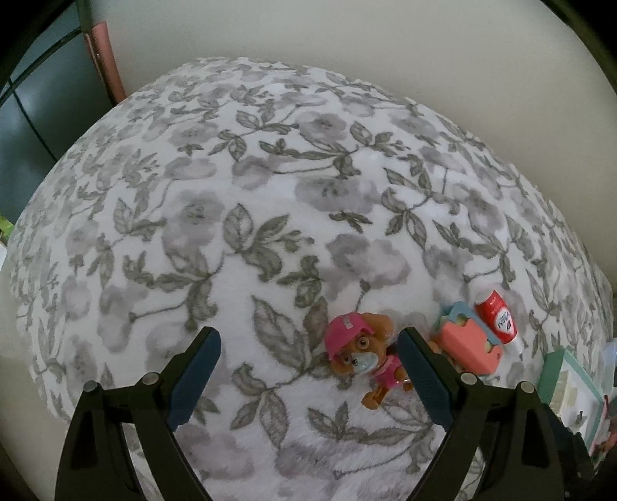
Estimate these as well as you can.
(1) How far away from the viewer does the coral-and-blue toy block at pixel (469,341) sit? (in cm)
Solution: Maybe 14.3 cm.
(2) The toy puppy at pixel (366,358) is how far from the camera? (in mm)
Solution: Around 126 mm.
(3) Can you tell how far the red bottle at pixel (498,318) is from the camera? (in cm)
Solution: 15.3 cm, roughly.
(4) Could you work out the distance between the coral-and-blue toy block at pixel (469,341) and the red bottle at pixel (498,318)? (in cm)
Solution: I get 4.5 cm.
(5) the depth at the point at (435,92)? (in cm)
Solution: 28.5 cm or so.
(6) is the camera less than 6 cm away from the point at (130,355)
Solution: No
